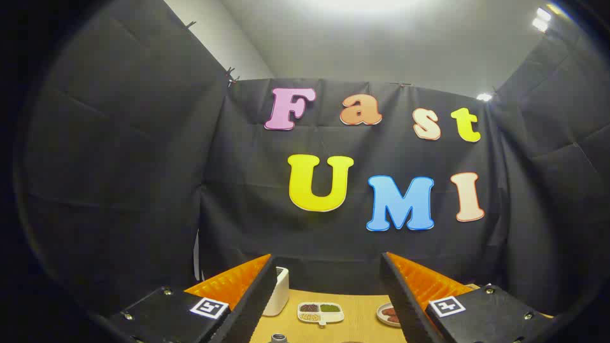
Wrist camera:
Taking 400 mm as the threshold, is point column 179, row 249 beyond it from the camera? (Y/N)
Y
which one closer to camera, point column 315, row 276 or the counter at pixel column 356, row 327?
the counter at pixel column 356, row 327
Which is the more distant of point column 193, row 109 and point column 270, row 97?
point column 270, row 97
I need to know: is point column 327, row 233 over 1000 mm from the camera? (Y/N)
N
Compute the depth of point column 213, row 107 in camera coordinates. In mm, please.
1057 mm
Give the depth of point column 194, row 226 relative to the camera. In mm, please.
884 mm
